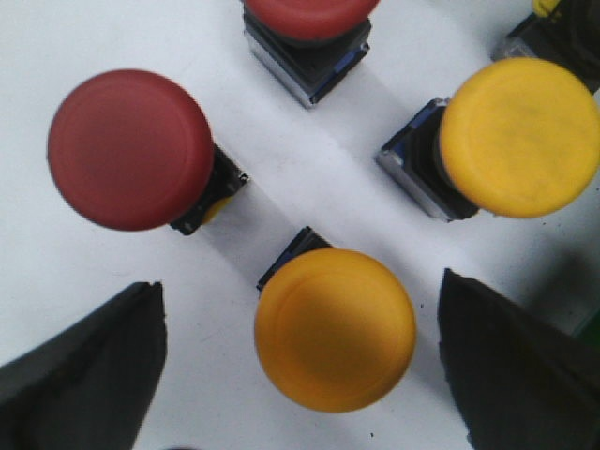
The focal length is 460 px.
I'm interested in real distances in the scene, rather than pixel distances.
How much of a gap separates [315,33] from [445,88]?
0.092 meters

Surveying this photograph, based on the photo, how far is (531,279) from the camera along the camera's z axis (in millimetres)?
185

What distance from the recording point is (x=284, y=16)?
0.109 metres

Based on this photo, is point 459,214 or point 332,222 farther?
point 332,222

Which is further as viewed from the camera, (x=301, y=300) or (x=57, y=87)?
(x=57, y=87)

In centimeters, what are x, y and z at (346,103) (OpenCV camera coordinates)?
(1.8, -4.0, 18.4)

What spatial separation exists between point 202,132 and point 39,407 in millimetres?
65

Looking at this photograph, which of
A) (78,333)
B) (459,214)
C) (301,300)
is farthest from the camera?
(459,214)

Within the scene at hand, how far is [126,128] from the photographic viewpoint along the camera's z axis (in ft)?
0.352

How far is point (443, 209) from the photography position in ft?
0.520

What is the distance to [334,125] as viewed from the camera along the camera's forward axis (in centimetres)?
18.4

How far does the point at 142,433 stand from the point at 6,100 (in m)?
0.141

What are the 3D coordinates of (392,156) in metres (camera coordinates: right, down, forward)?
(0.032, -0.017, 0.163)

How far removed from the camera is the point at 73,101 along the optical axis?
0.355 ft

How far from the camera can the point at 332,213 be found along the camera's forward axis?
0.601 feet

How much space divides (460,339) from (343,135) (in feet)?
0.327

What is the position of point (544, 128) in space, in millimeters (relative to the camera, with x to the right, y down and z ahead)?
(57, -18, 109)

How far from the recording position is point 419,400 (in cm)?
18.3

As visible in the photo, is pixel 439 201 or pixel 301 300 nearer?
pixel 301 300

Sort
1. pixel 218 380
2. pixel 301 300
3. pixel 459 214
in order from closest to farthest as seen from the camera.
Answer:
pixel 301 300 < pixel 459 214 < pixel 218 380

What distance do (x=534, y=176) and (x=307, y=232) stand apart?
8.4cm

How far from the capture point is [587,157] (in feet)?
0.358

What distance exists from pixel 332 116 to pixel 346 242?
0.166ft
